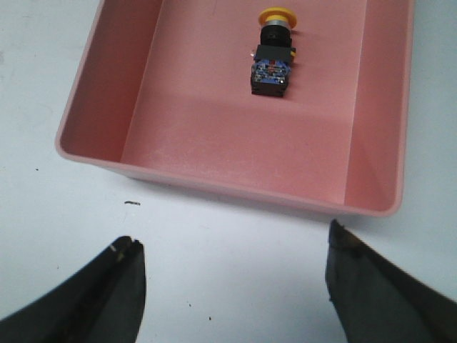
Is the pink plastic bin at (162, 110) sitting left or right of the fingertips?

left

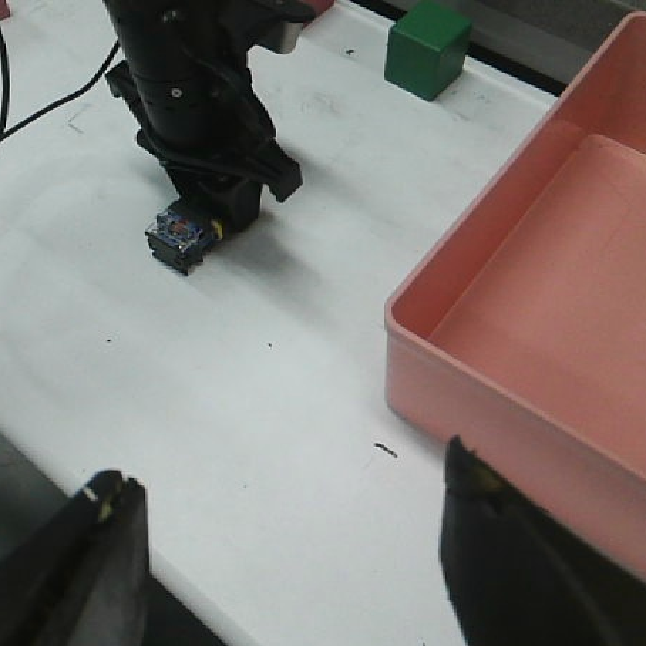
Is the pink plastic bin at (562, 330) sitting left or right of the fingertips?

right

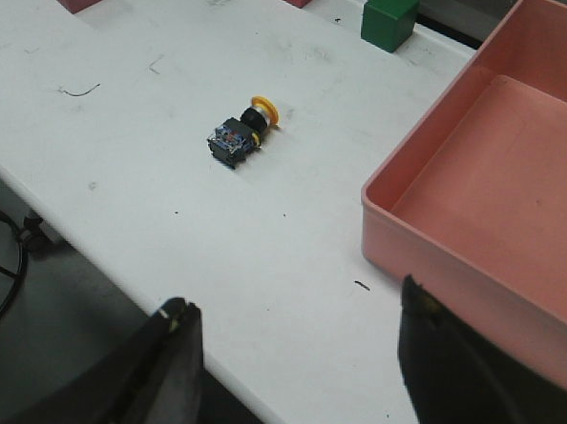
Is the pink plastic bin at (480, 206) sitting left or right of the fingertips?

right

